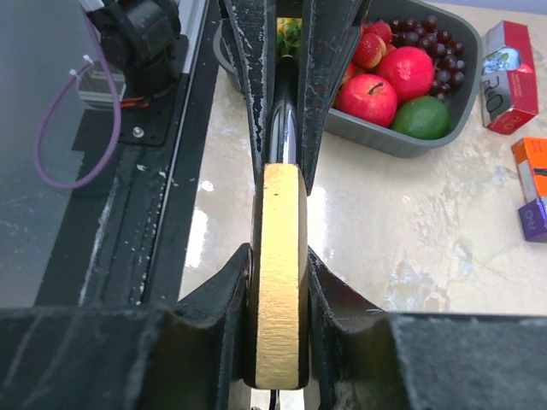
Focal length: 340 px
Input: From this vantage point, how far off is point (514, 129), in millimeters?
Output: It's about 487 millimeters away.
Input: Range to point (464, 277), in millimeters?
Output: Looks like 412 millimeters.
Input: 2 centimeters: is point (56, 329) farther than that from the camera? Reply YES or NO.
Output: YES.
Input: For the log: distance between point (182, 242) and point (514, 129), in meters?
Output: I'd say 0.495 meters.
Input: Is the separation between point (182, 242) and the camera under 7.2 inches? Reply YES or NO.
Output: NO.
